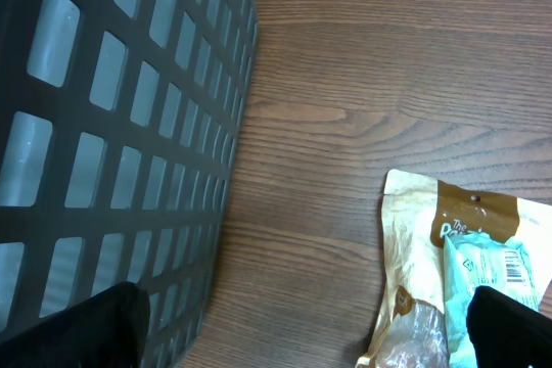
[request] Whether the teal packet is to the gripper's right.
[reply] Yes
[request] By how much should the gripper move forward to bring its tips level with the teal packet? Roughly is fine.
[reply] Around 13 cm
